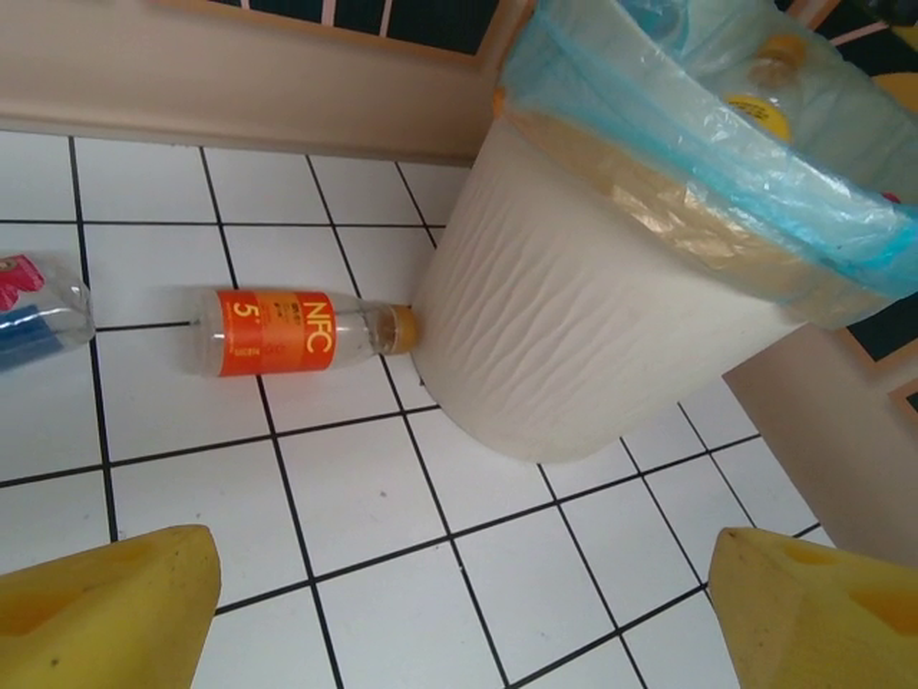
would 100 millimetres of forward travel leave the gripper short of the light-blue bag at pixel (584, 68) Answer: yes
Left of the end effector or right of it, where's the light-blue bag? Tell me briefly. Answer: Easy: right.
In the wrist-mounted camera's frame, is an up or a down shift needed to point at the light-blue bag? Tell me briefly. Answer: Needs to go up.
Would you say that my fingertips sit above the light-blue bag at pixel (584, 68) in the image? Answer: No.
